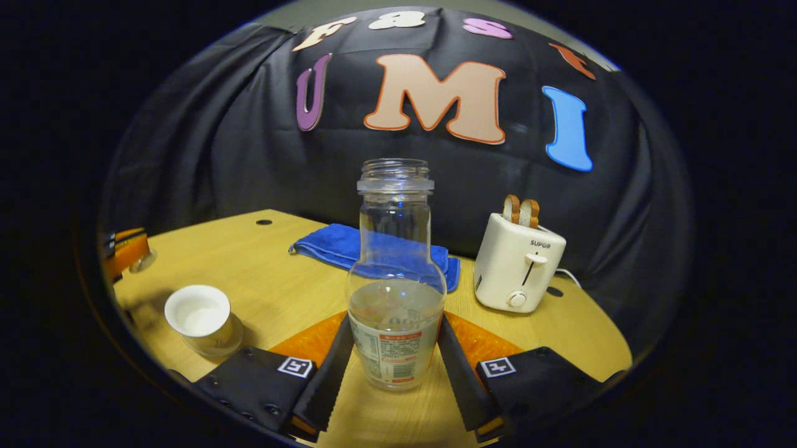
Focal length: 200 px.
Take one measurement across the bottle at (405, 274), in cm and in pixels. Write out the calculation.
Actual size ~ 5.2 cm
Edge pixels: (348, 274), (443, 274)
Size in pixels = 443 - 348 = 95 px
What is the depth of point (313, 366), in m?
0.062
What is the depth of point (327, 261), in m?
0.381
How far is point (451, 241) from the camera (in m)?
0.528
